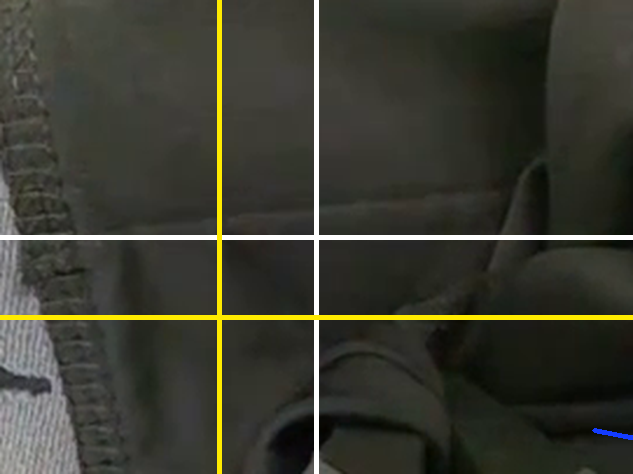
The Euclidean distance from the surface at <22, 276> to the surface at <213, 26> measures 4.3 cm.
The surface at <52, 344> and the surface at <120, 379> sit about 1.0 cm from each other.
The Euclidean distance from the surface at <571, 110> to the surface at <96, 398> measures 7.7 cm.
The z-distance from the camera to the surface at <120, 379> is 10.7 cm.
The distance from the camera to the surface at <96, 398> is 10.7 cm.
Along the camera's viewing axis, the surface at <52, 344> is 10.5 cm out.
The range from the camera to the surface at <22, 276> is 10.3 cm.
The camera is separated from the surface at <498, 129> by 11.1 cm.
